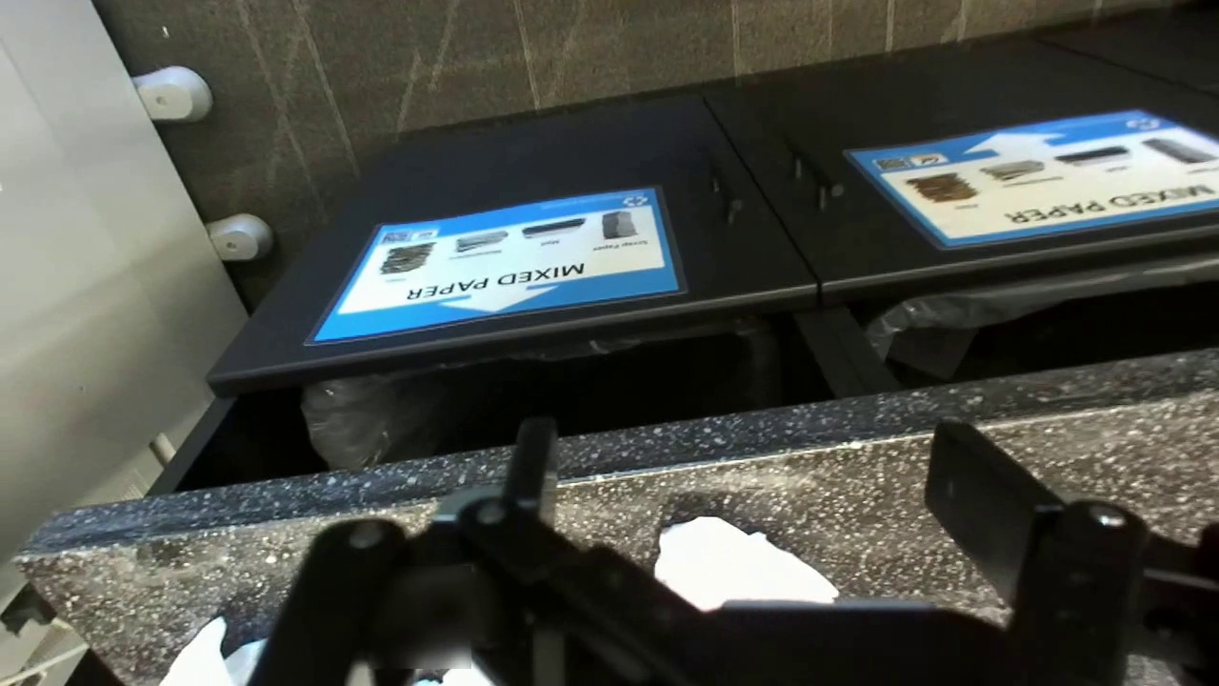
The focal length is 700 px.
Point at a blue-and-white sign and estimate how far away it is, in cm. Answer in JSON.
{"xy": [569, 251], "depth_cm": 59.4}
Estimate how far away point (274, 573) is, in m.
0.370
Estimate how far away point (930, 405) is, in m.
0.349
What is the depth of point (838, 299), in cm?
49.6
